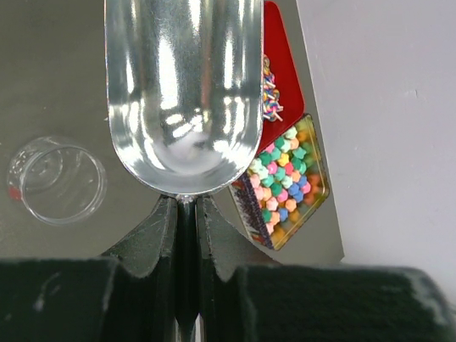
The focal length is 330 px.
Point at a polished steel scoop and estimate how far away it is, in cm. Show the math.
Position in the image: (184, 19)
Opposite edges: (108, 70), (261, 70)
Size in pixels = 261 - 108 = 153 px
Real size ≈ 5.6 cm
Distance = focal length × real size / size in pixels = 330 × 5.6 / 153 = 12.1 cm
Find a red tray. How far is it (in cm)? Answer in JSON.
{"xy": [276, 44], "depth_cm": 50.2}
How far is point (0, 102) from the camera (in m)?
0.33
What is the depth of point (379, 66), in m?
0.53
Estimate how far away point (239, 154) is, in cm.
12.5
